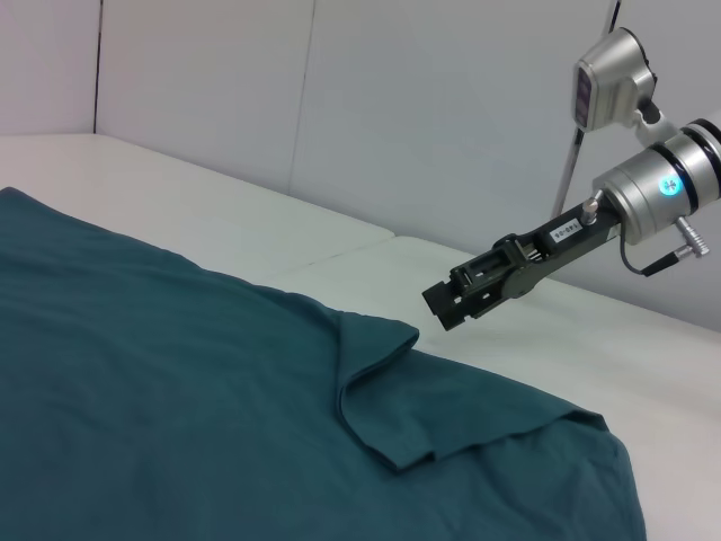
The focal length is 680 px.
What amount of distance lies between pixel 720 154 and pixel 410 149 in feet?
1.522

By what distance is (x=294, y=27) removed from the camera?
95.8 centimetres

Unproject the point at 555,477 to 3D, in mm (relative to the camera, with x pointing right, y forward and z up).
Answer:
(120, 409, -119)

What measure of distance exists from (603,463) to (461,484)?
0.099m

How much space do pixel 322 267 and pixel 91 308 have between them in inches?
10.57

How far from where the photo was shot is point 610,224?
0.509 meters

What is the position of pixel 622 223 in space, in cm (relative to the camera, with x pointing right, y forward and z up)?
(20.0, 51.5, 3.9)

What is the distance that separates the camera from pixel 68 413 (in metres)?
0.389

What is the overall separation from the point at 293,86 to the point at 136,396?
2.162 ft

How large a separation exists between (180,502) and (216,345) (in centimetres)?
17.2

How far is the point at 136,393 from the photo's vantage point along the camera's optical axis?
0.421 metres

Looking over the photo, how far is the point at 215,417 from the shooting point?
41.1 centimetres

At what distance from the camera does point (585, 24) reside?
2.553 feet

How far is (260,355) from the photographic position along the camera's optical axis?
49.6 centimetres

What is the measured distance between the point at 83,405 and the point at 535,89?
2.075 ft

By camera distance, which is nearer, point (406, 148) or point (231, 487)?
point (231, 487)

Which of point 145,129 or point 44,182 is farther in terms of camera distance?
point 145,129

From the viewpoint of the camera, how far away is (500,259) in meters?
0.521

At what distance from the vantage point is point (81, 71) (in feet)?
3.627

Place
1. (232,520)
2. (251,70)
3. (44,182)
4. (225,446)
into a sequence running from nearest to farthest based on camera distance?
(232,520)
(225,446)
(44,182)
(251,70)

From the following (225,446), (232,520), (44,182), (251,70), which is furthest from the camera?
(251,70)

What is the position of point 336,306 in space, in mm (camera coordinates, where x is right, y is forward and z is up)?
(-16, 627, -28)

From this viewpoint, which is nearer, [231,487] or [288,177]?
[231,487]
